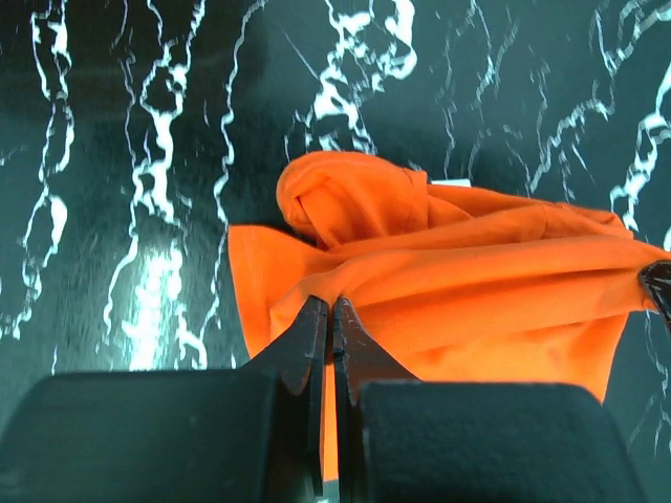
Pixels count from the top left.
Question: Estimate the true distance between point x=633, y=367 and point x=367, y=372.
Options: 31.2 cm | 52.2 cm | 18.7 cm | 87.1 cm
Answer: 31.2 cm

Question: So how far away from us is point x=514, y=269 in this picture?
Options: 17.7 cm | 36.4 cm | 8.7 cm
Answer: 17.7 cm

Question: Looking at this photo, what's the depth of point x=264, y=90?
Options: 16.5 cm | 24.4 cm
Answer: 24.4 cm

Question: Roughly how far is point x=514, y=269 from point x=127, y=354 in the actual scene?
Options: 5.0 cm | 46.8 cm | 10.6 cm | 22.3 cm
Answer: 22.3 cm

